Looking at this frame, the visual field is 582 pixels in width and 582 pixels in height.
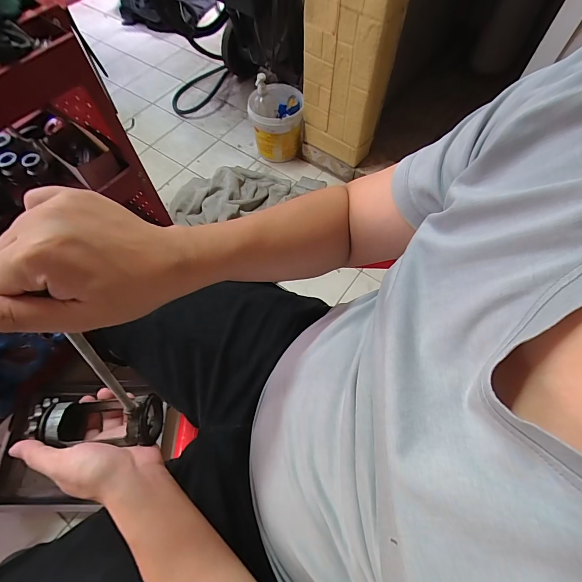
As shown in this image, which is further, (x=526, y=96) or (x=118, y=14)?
(x=118, y=14)

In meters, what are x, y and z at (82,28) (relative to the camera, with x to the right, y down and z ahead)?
(-0.857, -1.078, 1.380)

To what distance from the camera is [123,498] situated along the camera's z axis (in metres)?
0.275

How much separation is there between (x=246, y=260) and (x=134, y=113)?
135.0 centimetres

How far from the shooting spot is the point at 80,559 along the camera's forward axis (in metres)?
0.346

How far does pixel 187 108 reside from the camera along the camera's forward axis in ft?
4.353

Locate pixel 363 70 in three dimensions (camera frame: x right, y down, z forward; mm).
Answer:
(190, -575, 876)

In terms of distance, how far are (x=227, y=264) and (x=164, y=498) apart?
0.212 meters

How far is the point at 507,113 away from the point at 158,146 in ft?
4.170

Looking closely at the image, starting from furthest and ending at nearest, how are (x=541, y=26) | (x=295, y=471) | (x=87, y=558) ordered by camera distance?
(x=541, y=26), (x=87, y=558), (x=295, y=471)

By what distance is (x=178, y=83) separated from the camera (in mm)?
1392

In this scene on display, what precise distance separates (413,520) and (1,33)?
2.114 feet

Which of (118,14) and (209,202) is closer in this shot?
(209,202)

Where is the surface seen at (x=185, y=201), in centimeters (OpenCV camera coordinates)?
(-35.1, -29.8, 111.5)

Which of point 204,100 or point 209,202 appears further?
point 204,100

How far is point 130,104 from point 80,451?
4.569 ft

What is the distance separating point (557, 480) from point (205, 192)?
1.136m

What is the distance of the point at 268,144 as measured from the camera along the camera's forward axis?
1189 millimetres

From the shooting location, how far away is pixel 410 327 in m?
0.209

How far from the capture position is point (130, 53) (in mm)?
1420

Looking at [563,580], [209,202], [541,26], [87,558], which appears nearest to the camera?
[563,580]

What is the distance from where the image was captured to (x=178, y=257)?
0.227 meters

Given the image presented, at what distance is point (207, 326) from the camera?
17.23 inches
